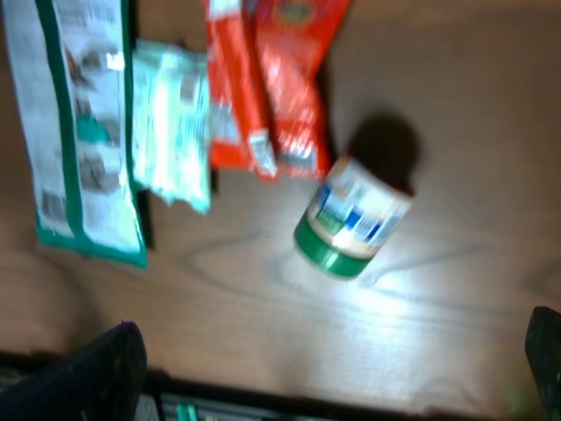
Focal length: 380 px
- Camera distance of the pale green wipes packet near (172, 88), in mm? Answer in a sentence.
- Relative to the camera, the pale green wipes packet near (172, 88) sits at a depth of 310 millimetres.
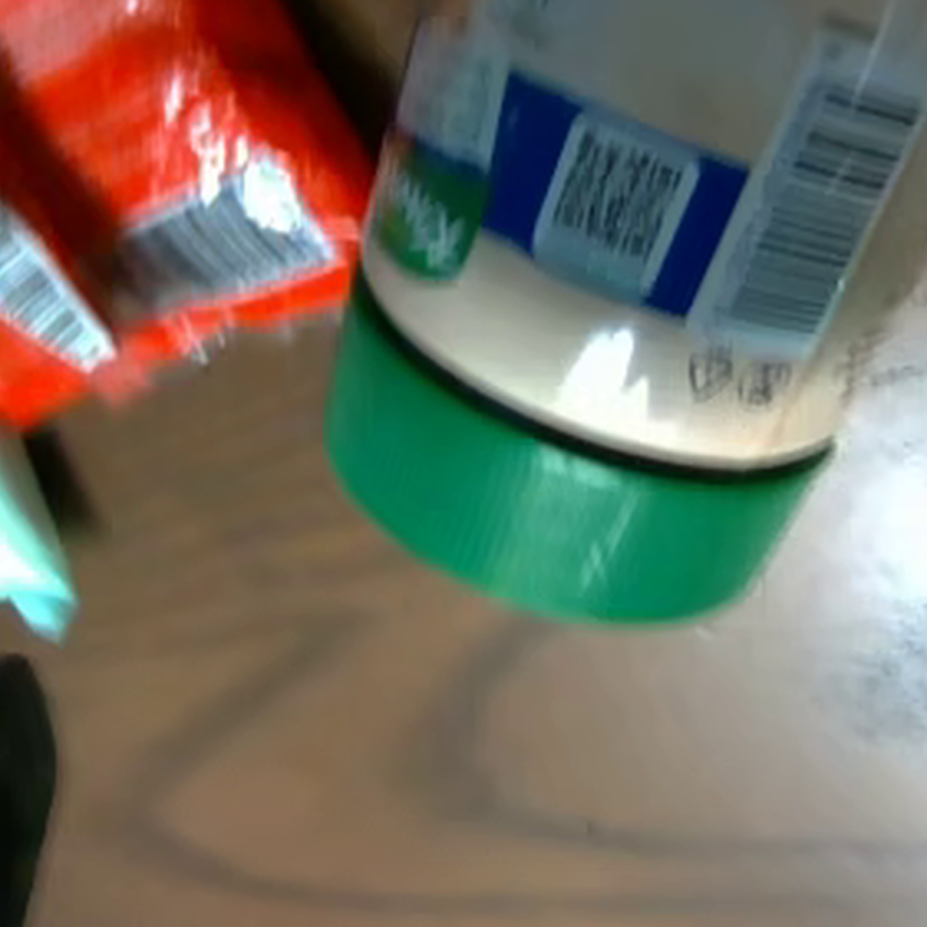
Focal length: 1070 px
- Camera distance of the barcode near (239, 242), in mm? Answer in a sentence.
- Relative to the camera, the barcode near (239, 242) sits at a depth of 165 millimetres.
